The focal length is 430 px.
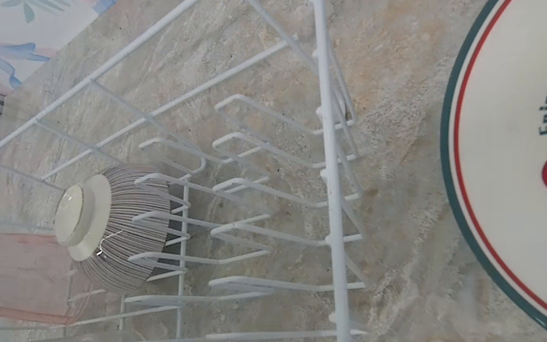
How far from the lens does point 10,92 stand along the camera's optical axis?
0.82 metres

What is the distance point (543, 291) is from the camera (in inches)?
6.56

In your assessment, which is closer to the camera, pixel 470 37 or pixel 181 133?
pixel 470 37

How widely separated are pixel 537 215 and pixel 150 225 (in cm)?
28.1

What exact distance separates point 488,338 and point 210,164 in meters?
0.27

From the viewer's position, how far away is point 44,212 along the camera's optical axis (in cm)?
60.9

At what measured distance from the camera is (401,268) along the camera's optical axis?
25.0 centimetres

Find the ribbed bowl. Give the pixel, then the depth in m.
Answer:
(122, 223), 0.352 m

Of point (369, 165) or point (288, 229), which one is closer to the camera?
point (369, 165)

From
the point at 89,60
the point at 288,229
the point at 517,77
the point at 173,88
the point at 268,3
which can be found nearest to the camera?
the point at 517,77

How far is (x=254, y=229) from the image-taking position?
33.2cm

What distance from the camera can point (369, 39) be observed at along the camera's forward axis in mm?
314

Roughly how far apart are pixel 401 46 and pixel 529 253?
6.44 inches

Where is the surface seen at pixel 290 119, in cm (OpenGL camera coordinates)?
(1.4, 3.7, -34.1)

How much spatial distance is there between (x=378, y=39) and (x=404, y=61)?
0.03 metres

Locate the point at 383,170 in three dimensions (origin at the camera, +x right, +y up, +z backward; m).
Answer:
(0.072, -0.001, -0.277)

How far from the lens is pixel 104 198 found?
0.36 metres

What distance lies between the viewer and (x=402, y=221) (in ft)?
0.84
